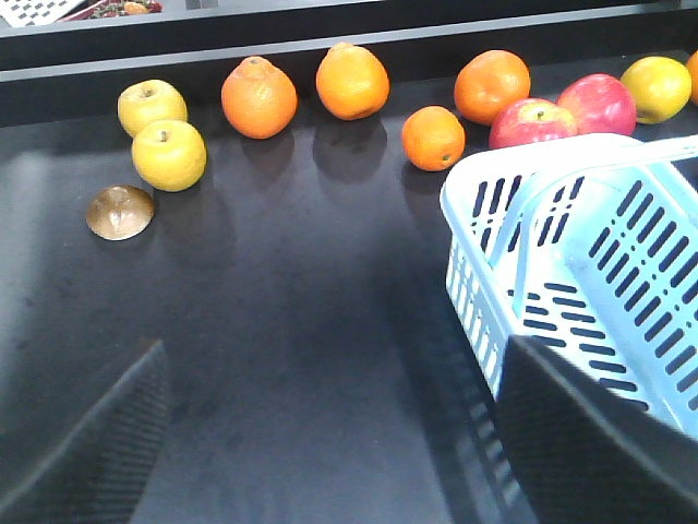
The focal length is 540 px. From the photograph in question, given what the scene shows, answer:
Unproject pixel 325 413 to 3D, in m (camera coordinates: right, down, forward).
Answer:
(-0.009, 0.152, 0.471)

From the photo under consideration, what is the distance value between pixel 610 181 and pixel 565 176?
0.668 ft

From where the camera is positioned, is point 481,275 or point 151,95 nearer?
point 481,275

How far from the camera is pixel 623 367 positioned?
0.49 m

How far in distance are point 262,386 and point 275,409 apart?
0.081ft

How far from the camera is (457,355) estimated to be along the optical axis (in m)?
0.51

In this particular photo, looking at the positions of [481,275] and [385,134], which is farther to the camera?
[385,134]

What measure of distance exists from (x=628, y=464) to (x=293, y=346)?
0.45 meters

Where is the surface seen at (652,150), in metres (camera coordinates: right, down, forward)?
(0.186, -0.052, 0.319)

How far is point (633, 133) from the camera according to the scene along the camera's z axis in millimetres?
697

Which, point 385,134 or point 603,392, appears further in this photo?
point 385,134

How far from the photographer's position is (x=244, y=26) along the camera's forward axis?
0.77 meters

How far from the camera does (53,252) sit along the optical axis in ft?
1.91

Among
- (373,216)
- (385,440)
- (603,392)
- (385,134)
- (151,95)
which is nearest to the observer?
(603,392)

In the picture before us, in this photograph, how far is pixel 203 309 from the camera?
53.6 cm

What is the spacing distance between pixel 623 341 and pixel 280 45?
20.85 inches

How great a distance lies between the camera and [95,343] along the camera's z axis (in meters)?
0.51

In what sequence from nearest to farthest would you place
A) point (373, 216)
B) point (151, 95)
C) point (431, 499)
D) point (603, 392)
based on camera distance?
point (603, 392), point (431, 499), point (373, 216), point (151, 95)

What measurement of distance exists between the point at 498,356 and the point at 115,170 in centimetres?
50.0

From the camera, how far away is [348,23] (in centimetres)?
79.7

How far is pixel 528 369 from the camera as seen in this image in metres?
0.10

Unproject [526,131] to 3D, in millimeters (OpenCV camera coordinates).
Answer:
(207, -117, 592)

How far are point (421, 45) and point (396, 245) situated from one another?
30.6cm
